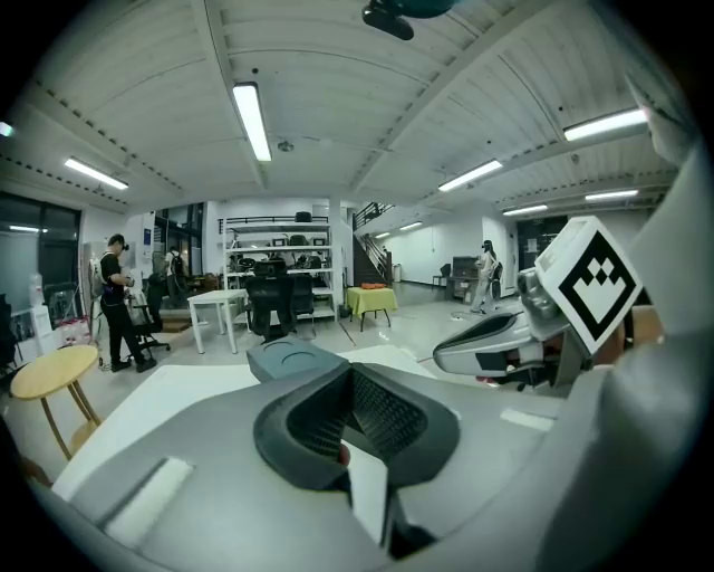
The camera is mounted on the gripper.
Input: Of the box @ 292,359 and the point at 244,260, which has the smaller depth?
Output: The box @ 292,359
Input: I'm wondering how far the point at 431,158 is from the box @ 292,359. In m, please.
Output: 3.47 meters
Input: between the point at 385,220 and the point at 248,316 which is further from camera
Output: The point at 385,220
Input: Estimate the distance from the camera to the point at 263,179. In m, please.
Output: 2.82 meters
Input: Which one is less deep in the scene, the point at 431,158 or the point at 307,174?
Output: The point at 431,158
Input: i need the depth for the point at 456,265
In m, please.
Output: 4.90 meters
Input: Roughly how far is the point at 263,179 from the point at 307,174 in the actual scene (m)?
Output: 0.88 meters
